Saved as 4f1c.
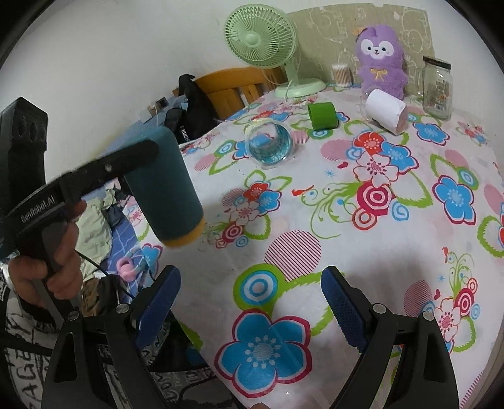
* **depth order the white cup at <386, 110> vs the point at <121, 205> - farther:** The point at <121, 205>
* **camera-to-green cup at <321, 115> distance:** 29.6cm
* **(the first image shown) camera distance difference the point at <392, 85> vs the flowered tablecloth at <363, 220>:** 10.7cm
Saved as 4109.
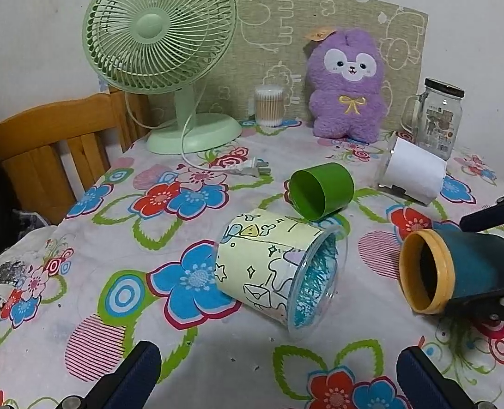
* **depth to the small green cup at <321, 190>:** 28.5cm
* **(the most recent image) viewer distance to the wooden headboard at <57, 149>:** 63.2cm
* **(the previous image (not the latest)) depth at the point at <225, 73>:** 73.9cm
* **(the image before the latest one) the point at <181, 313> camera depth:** 19.5cm
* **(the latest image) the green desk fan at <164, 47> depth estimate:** 32.4cm
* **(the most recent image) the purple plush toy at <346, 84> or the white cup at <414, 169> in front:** The white cup
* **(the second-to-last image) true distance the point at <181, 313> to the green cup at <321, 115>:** 37.2cm
